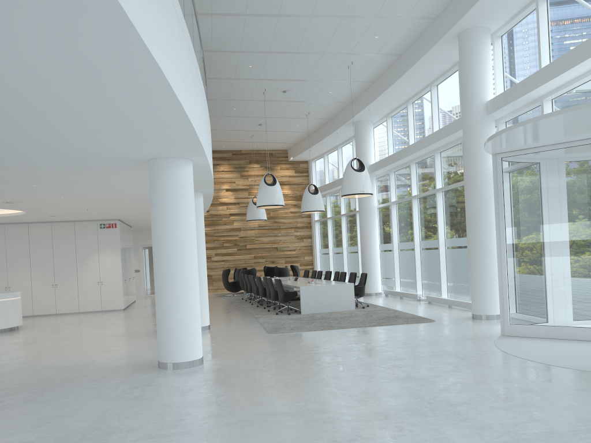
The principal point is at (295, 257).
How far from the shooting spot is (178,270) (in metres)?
7.46

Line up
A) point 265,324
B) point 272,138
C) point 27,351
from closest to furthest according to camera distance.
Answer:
point 27,351 < point 265,324 < point 272,138

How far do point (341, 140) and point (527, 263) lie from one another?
1346 cm

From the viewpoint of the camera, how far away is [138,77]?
418cm

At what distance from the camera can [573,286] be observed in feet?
26.5

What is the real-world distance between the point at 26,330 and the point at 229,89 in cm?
887

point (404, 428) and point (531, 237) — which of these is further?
point (531, 237)

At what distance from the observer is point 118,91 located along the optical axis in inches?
177

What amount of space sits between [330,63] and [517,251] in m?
7.82

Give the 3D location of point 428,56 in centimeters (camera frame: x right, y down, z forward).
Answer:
(317, -479, 1221)

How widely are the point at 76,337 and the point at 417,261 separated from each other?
32.2 feet

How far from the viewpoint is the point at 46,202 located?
11958 millimetres

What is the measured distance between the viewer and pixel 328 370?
6.89m

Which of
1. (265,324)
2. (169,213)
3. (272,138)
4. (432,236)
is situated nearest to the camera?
(169,213)

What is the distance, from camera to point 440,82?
1394 cm

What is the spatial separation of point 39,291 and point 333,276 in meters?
12.1

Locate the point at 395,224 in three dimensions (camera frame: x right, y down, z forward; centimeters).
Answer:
(339, -109, 1731)

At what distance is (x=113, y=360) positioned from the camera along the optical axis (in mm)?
8389

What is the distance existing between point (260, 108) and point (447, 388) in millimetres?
13959

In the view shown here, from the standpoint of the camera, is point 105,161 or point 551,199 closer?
point 105,161

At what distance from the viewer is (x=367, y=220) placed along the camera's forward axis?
58.7 feet

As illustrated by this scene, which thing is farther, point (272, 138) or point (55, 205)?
point (272, 138)

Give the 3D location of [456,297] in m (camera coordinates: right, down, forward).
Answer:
(4.32, 1.10, 13.75)
